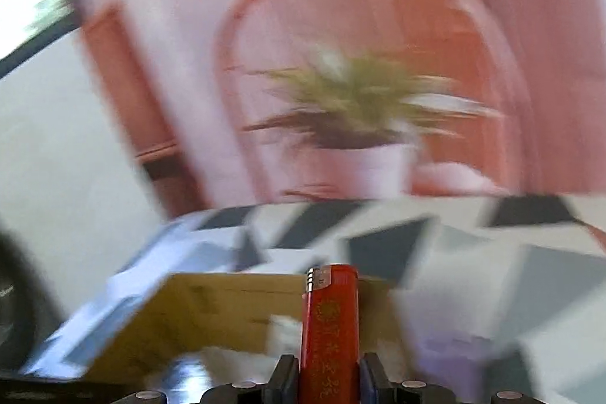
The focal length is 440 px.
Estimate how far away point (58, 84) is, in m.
1.123
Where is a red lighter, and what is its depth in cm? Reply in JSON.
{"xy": [327, 399], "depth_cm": 12.1}
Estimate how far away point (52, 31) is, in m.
1.101
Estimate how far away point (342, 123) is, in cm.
56.4
